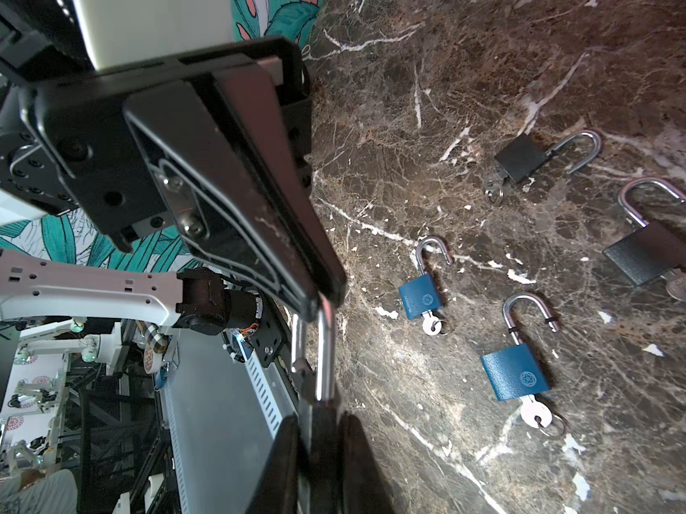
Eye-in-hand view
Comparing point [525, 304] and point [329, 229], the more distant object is point [329, 229].
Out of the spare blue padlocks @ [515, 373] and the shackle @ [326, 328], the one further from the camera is the spare blue padlocks.
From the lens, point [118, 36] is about 8.6 cm away.
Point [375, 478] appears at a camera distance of 6.4 cm.
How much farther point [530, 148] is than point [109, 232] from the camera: 15.7 cm.
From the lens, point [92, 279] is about 32.4 cm away.
